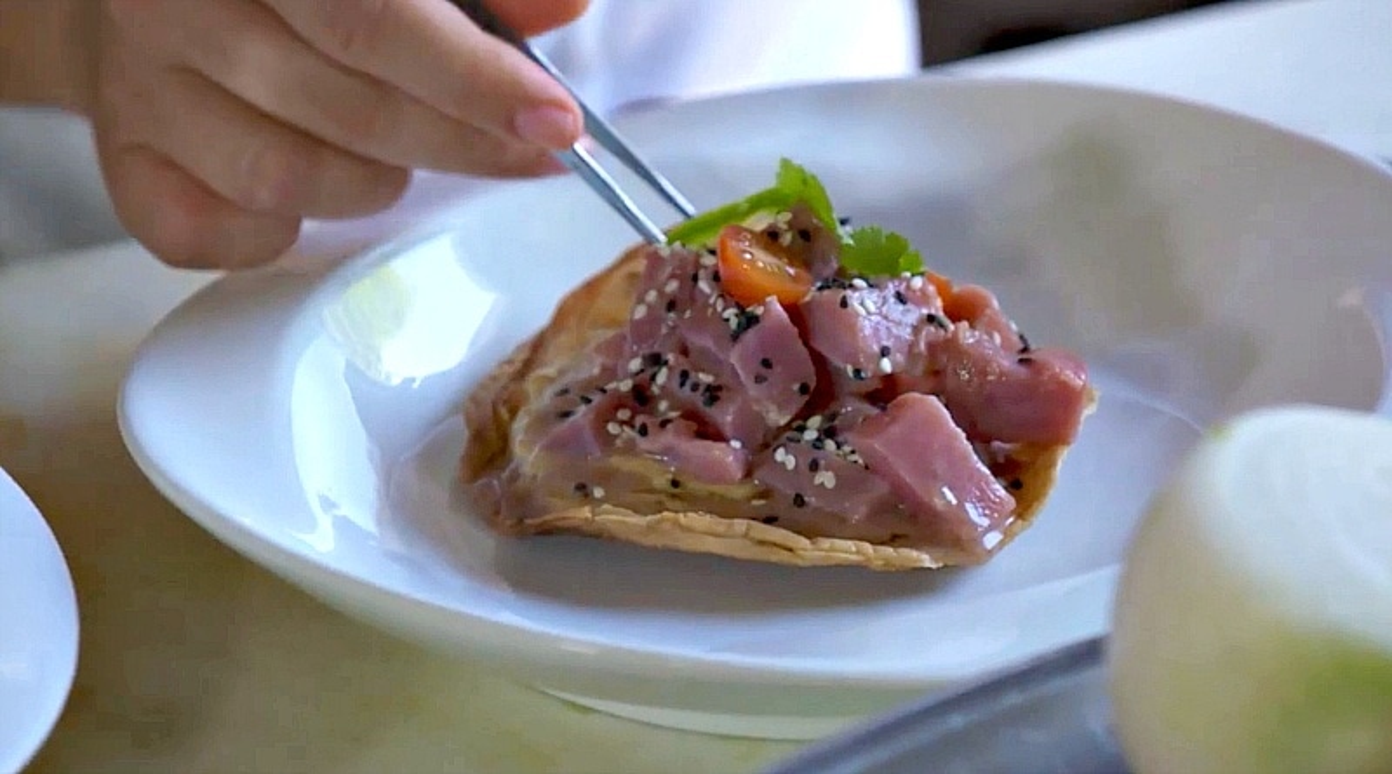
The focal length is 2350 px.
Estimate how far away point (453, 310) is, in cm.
53.8
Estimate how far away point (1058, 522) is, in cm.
46.7
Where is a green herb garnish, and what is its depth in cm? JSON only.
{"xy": [815, 197], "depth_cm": 49.0}
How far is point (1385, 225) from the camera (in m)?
0.49
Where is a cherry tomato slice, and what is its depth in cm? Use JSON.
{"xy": [759, 268], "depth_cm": 48.2}
